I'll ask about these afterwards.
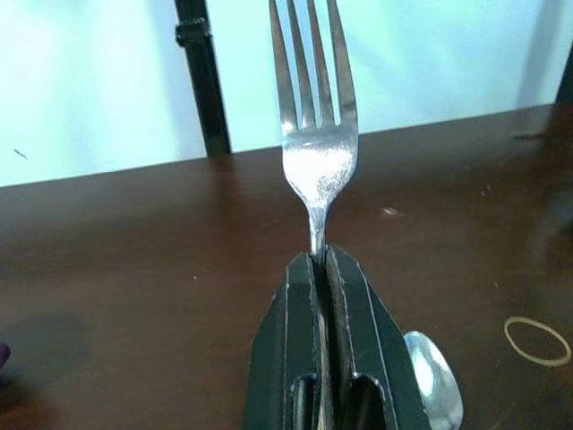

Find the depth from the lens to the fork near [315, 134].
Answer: 12.3 cm
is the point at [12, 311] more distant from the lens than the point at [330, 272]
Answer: Yes
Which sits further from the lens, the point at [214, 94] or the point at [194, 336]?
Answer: The point at [214, 94]
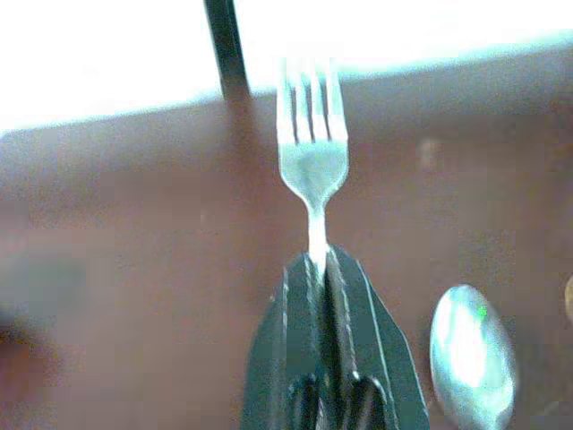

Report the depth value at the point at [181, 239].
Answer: 29.4 cm
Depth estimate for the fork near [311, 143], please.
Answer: 12.1 cm
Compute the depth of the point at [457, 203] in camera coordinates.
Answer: 29.0 cm
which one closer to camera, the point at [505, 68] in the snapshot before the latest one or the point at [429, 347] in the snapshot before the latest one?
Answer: The point at [429, 347] in the snapshot before the latest one
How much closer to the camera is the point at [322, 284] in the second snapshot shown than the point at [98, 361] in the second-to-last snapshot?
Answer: 19.4 cm
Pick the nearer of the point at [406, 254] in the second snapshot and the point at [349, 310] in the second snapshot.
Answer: The point at [349, 310] in the second snapshot
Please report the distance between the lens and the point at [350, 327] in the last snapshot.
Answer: 7.1 cm
